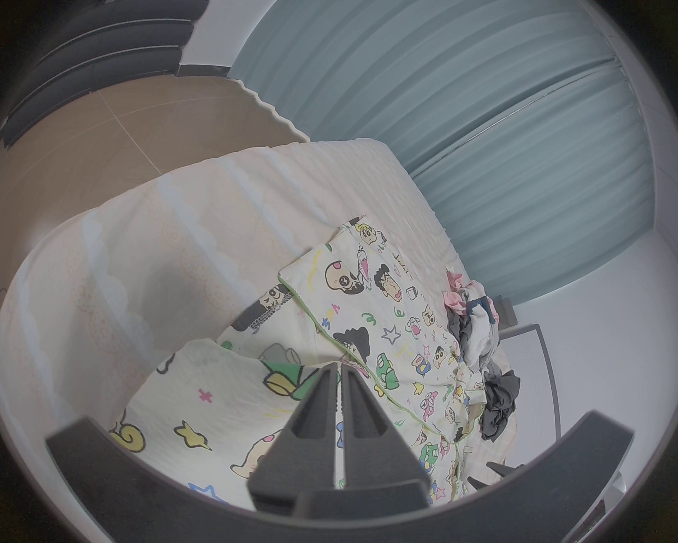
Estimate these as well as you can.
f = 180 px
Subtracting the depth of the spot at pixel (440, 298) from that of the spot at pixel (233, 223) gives -303 mm.
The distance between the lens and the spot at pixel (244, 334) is 120 mm.
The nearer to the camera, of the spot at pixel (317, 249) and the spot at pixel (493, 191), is the spot at pixel (317, 249).
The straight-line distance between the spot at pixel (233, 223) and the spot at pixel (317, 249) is 91 mm.
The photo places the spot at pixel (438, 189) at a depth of 1110 mm.
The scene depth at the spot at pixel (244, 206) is 165 mm.
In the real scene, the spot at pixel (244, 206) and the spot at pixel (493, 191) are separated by 1491 mm, point to point.
